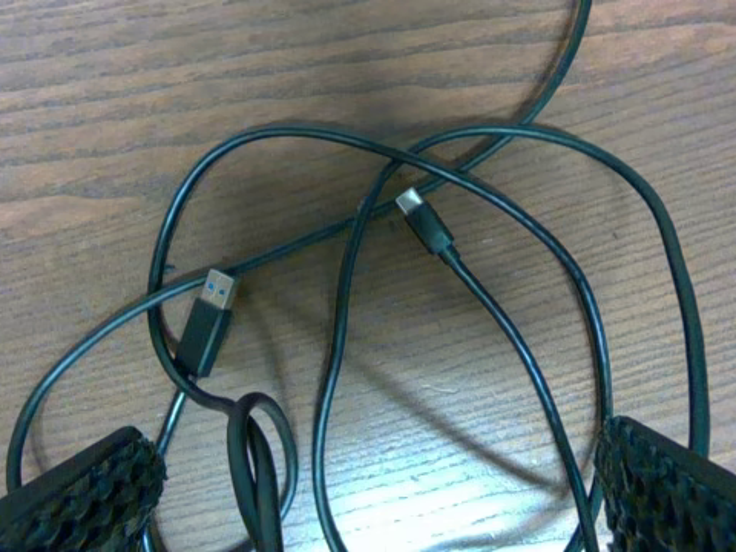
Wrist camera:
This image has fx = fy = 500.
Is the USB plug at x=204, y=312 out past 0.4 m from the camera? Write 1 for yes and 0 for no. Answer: 0
